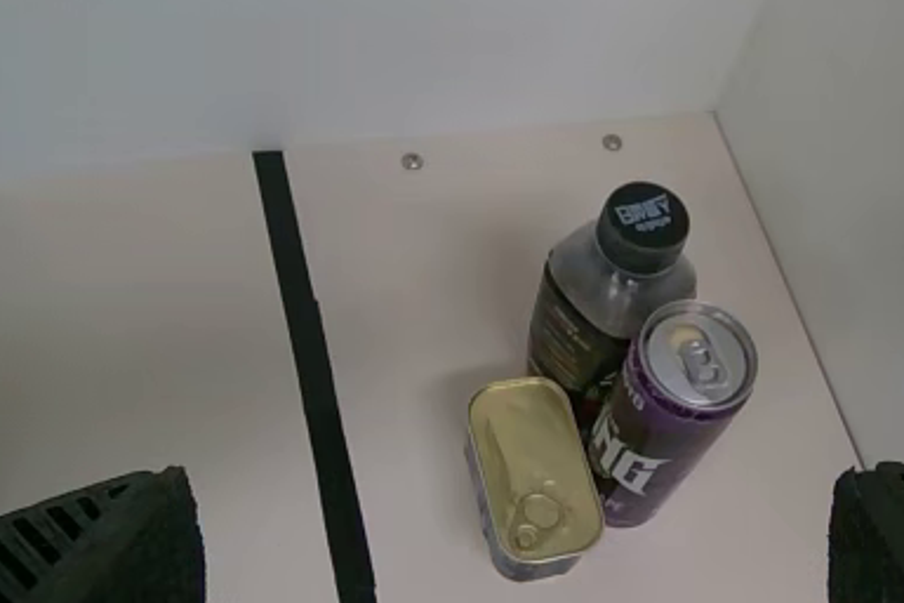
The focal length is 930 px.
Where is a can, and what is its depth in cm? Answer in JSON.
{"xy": [683, 385], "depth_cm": 39.7}
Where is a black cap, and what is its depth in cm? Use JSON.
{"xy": [641, 227], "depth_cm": 40.9}
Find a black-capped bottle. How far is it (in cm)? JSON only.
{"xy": [620, 267], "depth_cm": 42.0}
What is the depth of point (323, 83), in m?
0.55
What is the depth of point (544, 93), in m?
0.61
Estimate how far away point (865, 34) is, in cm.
50.5
